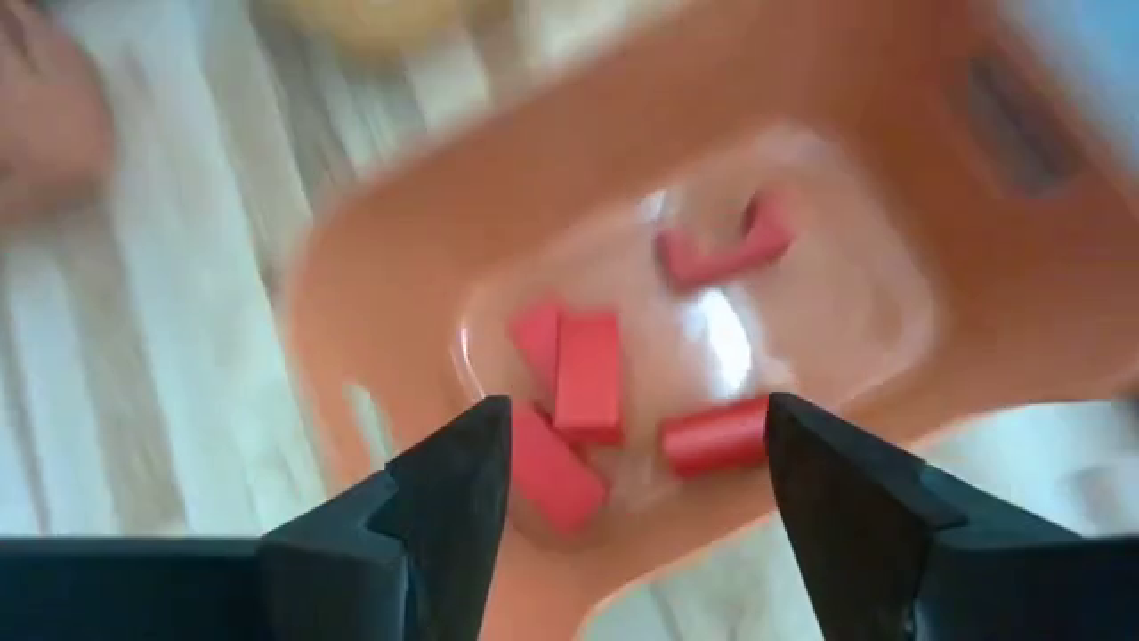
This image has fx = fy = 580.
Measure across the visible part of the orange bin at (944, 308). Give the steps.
Physical size ≈ 27.6 cm
Edges: (328, 455), (1080, 121)
Size in the image = √((1080 − 328)² + (455 − 121)²) = 823 px
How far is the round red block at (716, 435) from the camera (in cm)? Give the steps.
Physical size ≈ 2.6 cm
Edges: (711, 411), (724, 468)
Size in the image = √((724 − 711)² + (468 − 411)²) = 58 px
Depth = focal length × physical size / size in the image = 580 × 2.6 / 58 = 26.0 cm
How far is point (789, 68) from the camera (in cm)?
25.7
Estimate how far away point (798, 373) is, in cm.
27.7
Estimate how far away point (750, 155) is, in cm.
29.3
